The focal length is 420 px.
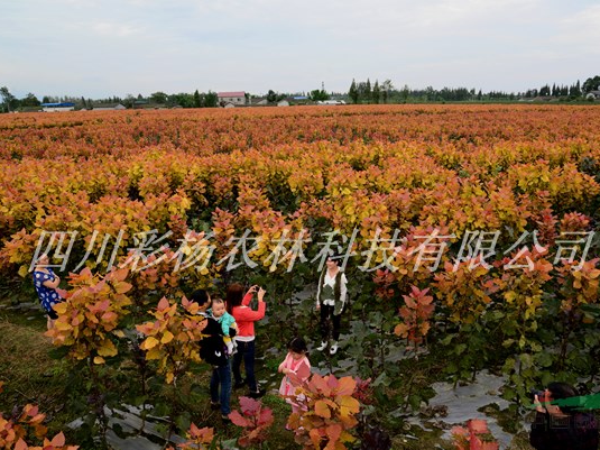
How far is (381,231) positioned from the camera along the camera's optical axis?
5766 mm

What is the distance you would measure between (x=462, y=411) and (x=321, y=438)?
99.5 inches

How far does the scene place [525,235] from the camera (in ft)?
20.5

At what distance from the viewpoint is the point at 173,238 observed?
7.04 metres

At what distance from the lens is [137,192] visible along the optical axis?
10.6 m

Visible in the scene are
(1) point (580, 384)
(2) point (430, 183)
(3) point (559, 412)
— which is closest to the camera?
(3) point (559, 412)

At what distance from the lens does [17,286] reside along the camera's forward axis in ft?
24.8

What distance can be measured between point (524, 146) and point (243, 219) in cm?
888

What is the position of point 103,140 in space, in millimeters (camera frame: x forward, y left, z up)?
(23053, 10715, 4599)

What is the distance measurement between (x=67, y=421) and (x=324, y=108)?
51.8m

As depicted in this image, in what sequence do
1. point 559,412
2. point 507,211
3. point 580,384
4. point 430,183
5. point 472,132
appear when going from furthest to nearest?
point 472,132, point 430,183, point 507,211, point 580,384, point 559,412

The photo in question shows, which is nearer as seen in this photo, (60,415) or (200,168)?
(60,415)

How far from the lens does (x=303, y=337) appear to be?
5813mm

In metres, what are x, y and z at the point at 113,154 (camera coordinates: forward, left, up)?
(16.17, 7.13, 2.71)

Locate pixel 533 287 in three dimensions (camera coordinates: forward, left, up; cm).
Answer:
(423, -241, -65)

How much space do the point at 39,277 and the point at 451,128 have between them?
81.2 feet

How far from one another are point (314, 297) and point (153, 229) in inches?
125

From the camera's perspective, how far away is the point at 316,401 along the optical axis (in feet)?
7.70

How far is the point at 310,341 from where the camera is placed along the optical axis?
229 inches

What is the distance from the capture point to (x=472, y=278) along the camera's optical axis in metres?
4.36

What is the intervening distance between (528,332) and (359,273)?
8.06 ft

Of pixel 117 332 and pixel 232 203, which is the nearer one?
pixel 117 332

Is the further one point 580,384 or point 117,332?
point 580,384
